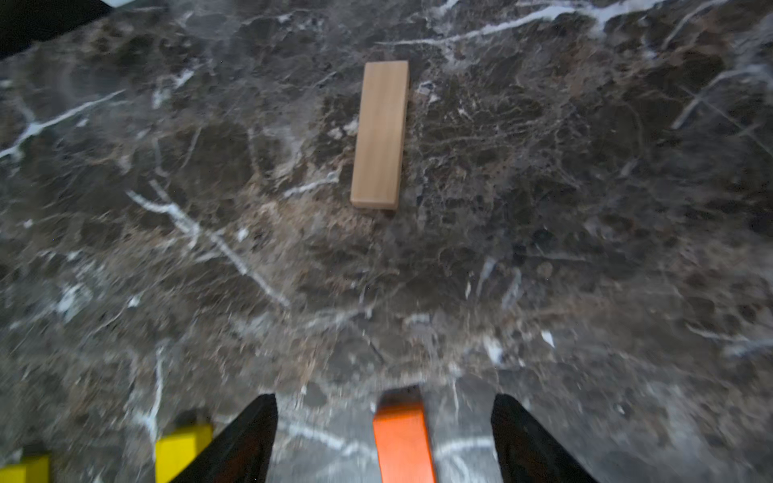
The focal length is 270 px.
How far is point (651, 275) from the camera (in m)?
0.15
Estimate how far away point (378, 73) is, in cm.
18.0
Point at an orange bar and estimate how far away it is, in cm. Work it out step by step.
Position in the image: (402, 444)
Opposite edges: (377, 450), (429, 441)
Apparent span = √((429 − 377)² + (450 − 441)²) = 53 px
Real span ≈ 2.9 cm
Distance = focal length × real span / apparent span = 270 × 2.9 / 53 = 14.8 cm
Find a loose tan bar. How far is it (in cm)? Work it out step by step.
Position in the image: (380, 134)
Opposite edges: (373, 208), (387, 61)
Apparent span = √((387 − 373)² + (208 − 61)²) = 148 px
Real span ≈ 9.2 cm
Distance = focal length × real span / apparent span = 270 × 9.2 / 148 = 16.8 cm
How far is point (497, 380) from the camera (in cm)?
15.7
